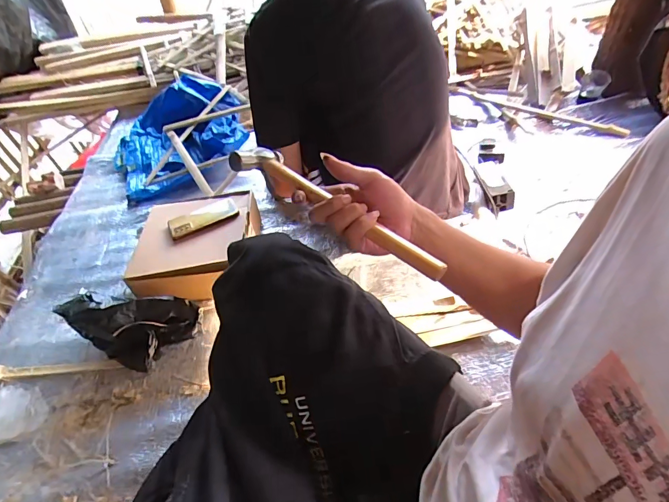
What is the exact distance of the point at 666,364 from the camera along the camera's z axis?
0.189 metres

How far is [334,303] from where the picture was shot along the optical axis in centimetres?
47.7

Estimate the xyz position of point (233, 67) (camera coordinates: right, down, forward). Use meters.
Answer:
(-0.390, -0.709, 1.508)

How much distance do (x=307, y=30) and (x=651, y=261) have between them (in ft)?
2.221

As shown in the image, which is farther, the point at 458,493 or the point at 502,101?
the point at 502,101

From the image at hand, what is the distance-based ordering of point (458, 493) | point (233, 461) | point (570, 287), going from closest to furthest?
point (570, 287), point (458, 493), point (233, 461)

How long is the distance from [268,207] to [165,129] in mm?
505

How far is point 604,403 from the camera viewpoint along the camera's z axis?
8.65 inches

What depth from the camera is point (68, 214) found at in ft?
3.830

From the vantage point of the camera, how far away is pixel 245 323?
483mm

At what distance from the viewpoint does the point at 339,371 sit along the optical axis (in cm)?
44.6

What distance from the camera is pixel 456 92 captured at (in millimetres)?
1288

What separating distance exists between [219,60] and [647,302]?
5.462ft

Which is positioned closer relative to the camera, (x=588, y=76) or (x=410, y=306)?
(x=410, y=306)

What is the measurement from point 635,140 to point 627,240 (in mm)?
1096

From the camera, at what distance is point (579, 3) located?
160.4 centimetres

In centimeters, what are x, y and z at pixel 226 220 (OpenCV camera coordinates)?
(-25.2, -7.0, 90.8)

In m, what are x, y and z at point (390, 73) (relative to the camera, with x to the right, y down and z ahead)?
(0.095, -0.301, 0.662)

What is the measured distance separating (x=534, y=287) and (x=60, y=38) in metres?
2.348

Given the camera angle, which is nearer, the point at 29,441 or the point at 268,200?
the point at 29,441

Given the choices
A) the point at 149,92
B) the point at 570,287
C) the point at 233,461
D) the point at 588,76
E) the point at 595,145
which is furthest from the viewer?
the point at 149,92

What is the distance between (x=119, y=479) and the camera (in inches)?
24.20

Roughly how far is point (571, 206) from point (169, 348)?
0.951m
